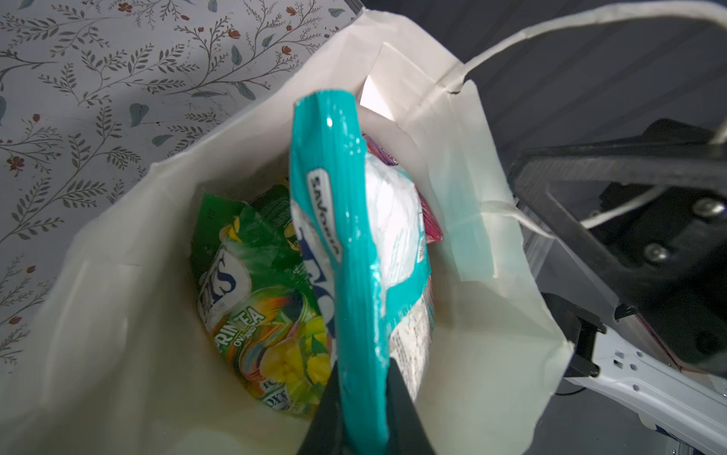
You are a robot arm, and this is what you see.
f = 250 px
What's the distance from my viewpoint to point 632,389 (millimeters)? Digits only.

262

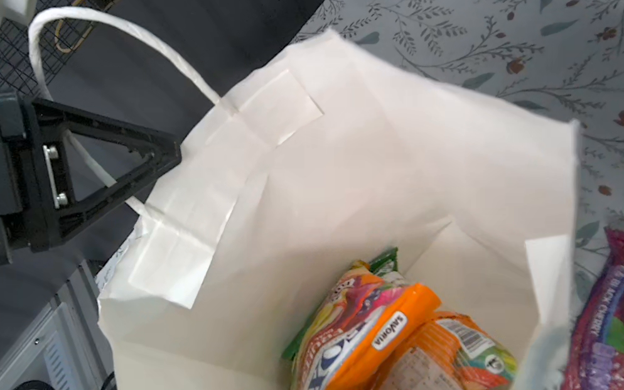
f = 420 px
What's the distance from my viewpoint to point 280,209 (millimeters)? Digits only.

273

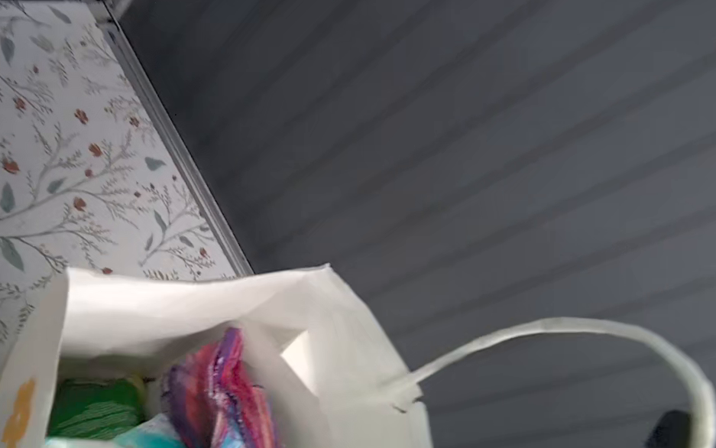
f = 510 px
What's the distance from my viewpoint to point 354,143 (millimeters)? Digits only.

648

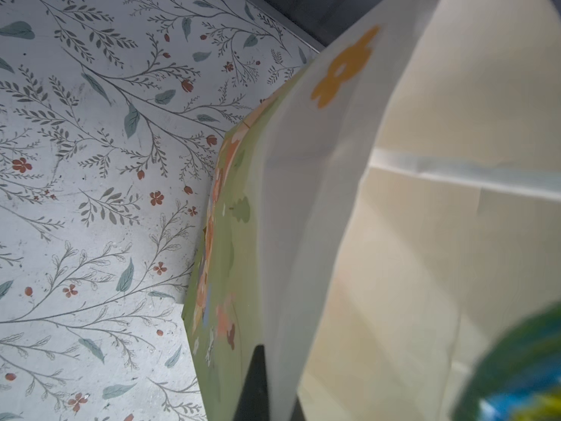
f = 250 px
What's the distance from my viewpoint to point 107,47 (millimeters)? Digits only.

295

